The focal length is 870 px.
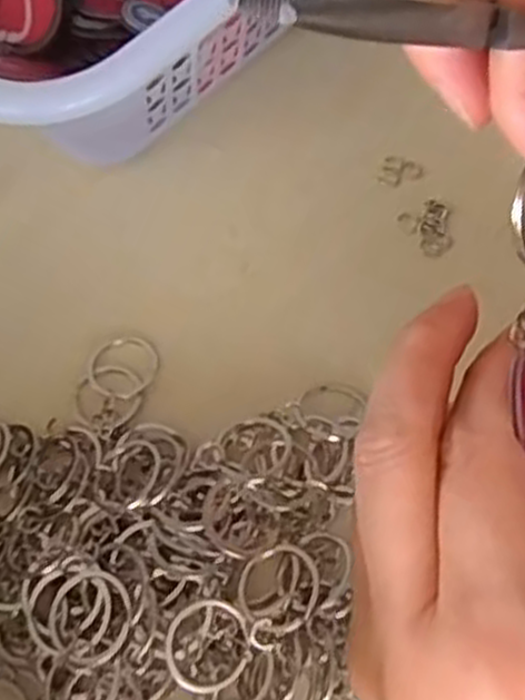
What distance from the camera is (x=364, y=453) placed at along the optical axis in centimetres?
17.6

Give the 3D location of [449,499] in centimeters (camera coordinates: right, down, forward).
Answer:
(3.4, 2.6, 16.8)

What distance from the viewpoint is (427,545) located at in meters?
0.168

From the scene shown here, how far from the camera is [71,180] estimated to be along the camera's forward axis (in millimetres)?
342

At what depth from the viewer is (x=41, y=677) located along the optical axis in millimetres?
273

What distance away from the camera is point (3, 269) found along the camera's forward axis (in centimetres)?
33.2

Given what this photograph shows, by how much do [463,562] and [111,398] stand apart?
16.9 cm

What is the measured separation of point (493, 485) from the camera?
165 mm

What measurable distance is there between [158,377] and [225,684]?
3.87 inches

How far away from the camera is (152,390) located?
1.011 ft

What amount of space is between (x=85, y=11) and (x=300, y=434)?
181 millimetres

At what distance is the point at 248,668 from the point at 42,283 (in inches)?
6.01

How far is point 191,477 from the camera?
0.932ft

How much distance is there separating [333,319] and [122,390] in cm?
7.8

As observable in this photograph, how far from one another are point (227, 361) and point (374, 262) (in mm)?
65

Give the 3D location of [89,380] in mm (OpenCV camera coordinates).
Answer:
(-60, 9, 309)

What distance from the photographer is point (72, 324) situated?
32.1cm

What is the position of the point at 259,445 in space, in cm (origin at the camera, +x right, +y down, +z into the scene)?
(-0.1, 2.9, 29.0)
